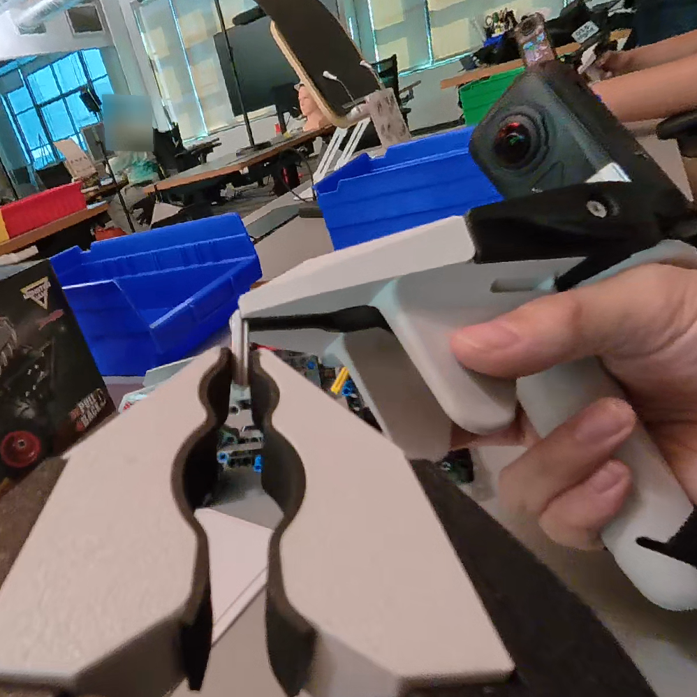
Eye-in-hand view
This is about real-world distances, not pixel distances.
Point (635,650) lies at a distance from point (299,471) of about 173 millimeters.
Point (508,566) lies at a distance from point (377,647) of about 24 millimeters.
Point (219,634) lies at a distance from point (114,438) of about 174 millimeters.
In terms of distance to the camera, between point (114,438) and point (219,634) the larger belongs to point (219,634).
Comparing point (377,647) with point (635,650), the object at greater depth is point (635,650).
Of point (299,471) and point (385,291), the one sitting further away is point (385,291).
